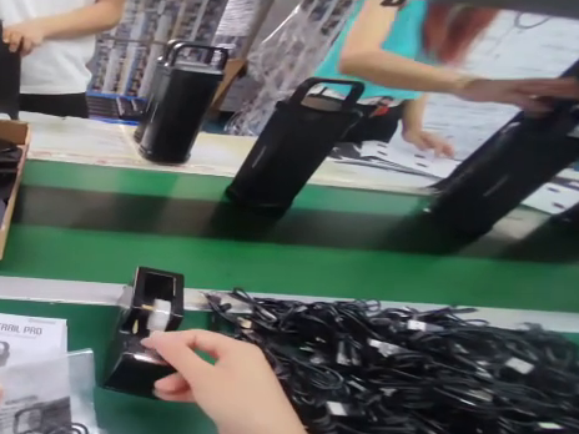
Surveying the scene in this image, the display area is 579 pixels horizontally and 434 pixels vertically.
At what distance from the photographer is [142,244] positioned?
0.856 metres

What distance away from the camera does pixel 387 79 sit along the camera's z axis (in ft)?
2.894

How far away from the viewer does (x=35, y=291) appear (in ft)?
1.201

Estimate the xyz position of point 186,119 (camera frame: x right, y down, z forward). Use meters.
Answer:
(-0.175, -0.251, 0.780)

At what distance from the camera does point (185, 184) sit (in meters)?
0.904

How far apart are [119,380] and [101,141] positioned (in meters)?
0.696

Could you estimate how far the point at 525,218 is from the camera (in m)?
1.332

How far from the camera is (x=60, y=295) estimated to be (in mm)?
375

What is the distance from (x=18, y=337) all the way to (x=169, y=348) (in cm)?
14.4

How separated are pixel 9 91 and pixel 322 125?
23.67 inches

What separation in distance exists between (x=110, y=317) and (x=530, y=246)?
3.447ft

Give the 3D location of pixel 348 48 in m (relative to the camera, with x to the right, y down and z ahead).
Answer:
(0.103, -0.459, 0.999)

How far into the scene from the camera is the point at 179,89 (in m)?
0.735

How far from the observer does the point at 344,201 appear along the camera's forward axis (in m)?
1.054

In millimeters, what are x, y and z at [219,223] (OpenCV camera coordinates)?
(-127, 17, 870)

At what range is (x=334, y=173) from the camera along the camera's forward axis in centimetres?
105.5

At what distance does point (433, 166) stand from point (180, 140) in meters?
0.737
